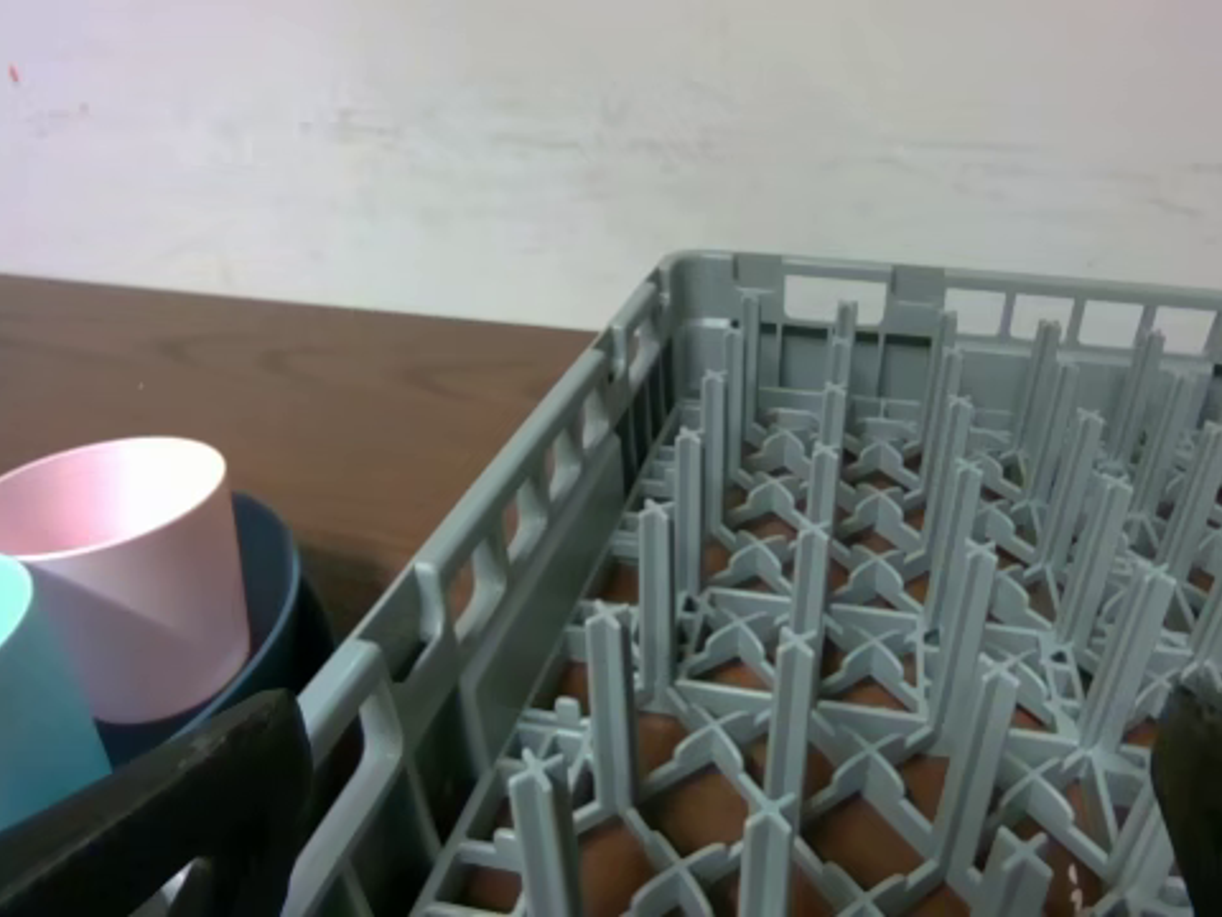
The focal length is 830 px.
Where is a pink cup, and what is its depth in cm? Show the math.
Position in the image: (110, 513)
Opposite edges: (79, 448), (121, 723)
Size in the image = √((121 − 79)² + (723 − 448)²) = 278 px
Actual size ≈ 9.6 cm
Distance = focal length × actual size / size in the image = 830 × 9.6 / 278 = 28.7 cm
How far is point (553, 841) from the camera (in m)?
0.214
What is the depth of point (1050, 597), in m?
0.373
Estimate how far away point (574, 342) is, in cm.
62.7
